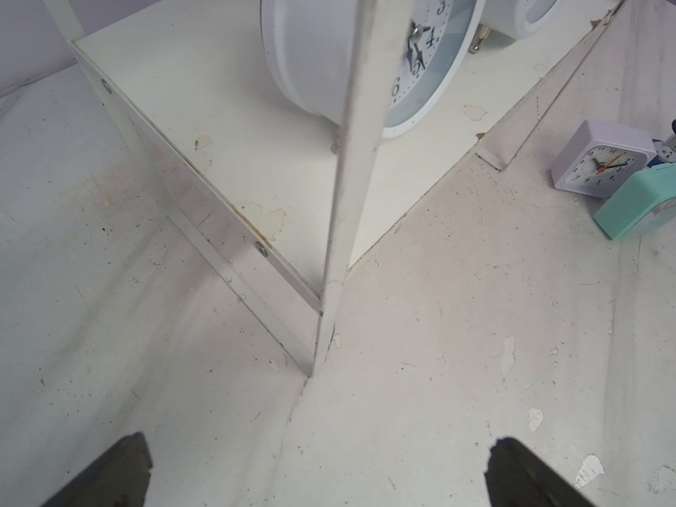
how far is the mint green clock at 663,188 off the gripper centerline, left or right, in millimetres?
289 millimeters to the right

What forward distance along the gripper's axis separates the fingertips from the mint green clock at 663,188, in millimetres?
231 millimeters

